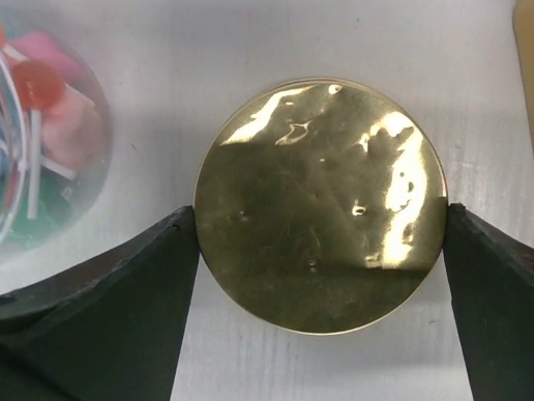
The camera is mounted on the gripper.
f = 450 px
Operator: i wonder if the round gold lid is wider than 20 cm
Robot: no
